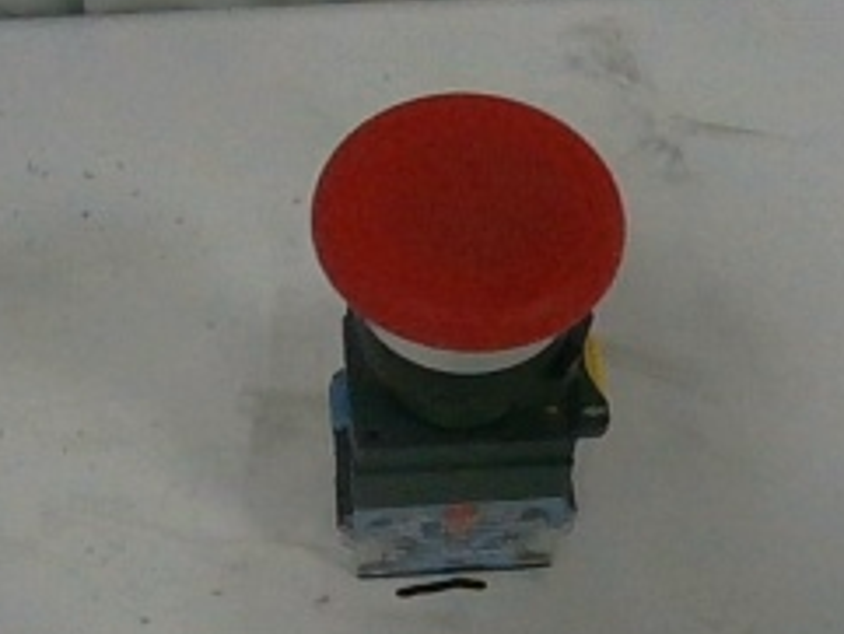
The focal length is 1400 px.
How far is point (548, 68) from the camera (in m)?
0.282
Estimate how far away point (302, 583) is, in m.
0.229
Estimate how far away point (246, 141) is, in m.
0.269
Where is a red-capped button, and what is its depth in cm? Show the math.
Pixel: (467, 222)
Edges: (313, 222), (625, 222)
Size in pixels = 625 - 313 = 312 px
Physical size ~ 3.8 cm
Distance = focal length * physical size / size in pixels = 1400 * 3.8 / 312 = 17.1 cm
